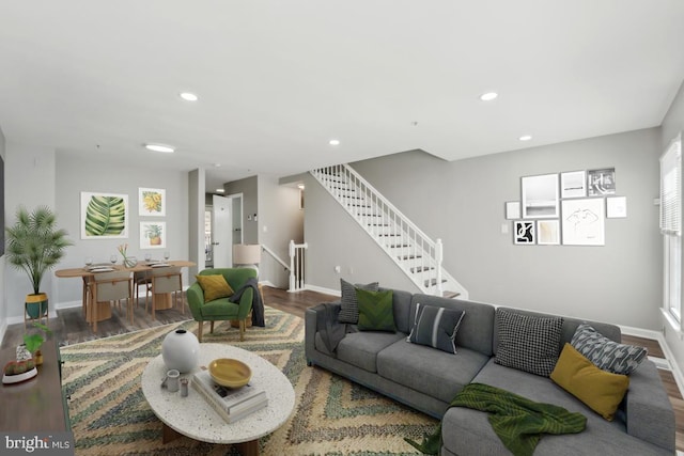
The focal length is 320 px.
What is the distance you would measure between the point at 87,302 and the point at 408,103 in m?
4.82

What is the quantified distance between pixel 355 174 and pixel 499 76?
392 cm

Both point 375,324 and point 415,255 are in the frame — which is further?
point 415,255

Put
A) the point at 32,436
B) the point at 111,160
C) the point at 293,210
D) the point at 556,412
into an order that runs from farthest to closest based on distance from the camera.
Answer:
the point at 293,210 → the point at 111,160 → the point at 556,412 → the point at 32,436

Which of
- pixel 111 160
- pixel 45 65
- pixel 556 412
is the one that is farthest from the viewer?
pixel 111 160

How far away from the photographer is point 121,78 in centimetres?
249

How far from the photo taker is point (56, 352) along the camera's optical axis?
7.03 ft

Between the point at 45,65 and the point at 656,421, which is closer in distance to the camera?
the point at 656,421

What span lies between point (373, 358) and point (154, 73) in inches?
107

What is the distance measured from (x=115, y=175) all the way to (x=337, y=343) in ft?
17.6

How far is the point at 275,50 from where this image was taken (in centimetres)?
214

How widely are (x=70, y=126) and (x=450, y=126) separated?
4308mm

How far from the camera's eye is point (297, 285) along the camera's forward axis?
666 centimetres

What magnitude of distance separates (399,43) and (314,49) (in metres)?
0.55

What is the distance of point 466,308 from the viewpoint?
2.54 m

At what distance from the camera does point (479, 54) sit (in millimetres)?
2180

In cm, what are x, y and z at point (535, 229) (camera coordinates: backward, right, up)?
(-456, 276, -2)

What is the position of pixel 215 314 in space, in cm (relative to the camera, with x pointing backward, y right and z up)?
(-362, -143, -98)

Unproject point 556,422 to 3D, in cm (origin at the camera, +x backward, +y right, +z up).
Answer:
(-152, 101, -92)

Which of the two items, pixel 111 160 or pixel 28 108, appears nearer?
pixel 28 108

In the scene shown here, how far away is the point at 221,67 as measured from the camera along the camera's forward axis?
2.35 metres

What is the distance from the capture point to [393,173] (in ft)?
20.6

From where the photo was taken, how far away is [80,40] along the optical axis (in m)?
2.00
